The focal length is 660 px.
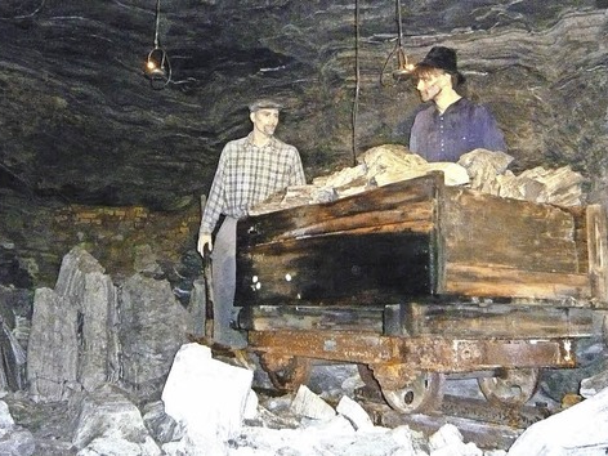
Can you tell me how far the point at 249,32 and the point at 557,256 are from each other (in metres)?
4.43

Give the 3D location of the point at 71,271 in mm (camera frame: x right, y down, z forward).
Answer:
(-2159, 401, 6084)

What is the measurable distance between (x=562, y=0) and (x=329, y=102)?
2.60m

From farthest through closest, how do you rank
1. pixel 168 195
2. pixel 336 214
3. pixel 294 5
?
pixel 168 195
pixel 294 5
pixel 336 214

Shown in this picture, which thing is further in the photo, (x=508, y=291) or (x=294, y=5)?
(x=294, y=5)

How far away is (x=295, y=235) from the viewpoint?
4.34m

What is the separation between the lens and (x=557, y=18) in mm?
5913

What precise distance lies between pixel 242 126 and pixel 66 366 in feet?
11.4

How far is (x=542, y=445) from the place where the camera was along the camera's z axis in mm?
3103

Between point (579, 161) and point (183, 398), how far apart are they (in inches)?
153

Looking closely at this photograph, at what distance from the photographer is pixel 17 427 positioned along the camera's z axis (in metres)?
3.83

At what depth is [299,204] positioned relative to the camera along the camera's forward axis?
14.8ft

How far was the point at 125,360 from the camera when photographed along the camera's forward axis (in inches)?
234

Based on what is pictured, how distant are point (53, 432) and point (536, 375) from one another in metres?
3.20

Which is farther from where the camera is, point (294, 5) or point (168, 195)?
point (168, 195)

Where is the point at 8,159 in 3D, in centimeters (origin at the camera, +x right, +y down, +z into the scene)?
(-342, -80, 756)

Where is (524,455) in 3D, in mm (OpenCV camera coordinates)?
(1033, 1064, 3113)

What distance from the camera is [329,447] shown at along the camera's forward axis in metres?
3.40

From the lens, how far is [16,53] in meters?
7.12

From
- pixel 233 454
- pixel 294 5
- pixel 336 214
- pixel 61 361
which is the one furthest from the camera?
pixel 294 5

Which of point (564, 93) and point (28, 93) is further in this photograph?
point (28, 93)

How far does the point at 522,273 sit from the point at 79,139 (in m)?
5.67

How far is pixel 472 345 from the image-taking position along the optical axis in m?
3.86
